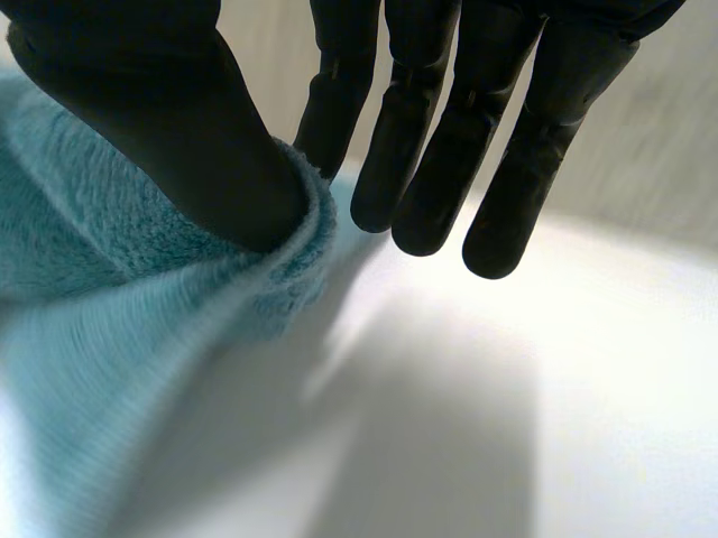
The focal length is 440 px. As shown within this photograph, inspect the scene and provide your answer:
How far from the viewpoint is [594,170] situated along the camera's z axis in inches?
21.34

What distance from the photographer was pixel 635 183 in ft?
1.74

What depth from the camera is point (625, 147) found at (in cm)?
52.0

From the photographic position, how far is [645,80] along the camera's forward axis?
489 millimetres

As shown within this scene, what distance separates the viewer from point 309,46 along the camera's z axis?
0.62m

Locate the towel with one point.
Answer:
[102,258]

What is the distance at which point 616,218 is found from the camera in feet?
1.80

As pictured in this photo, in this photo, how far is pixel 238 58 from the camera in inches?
26.33

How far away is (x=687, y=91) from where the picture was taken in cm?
47.9

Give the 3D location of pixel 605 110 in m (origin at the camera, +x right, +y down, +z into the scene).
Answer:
(0.294, -0.182, 0.514)
